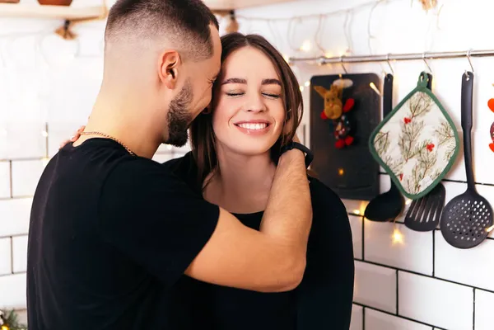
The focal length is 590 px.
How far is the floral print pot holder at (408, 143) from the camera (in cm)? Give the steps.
Opposite edges: (423, 72), (411, 199)
Real span ≈ 28.9 cm
Span in pixels = √((423 − 411)² + (199 − 72)²) = 128 px
Depth = focal length × real span / span in pixels = 590 × 28.9 / 128 = 133.2 cm
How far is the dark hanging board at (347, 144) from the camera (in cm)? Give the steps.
Opposite edges: (344, 74), (344, 198)
Real span ≈ 31.6 cm
Span in pixels = 198 − 74 = 124 px
Depth = focal length × real span / span in pixels = 590 × 31.6 / 124 = 150.4 cm
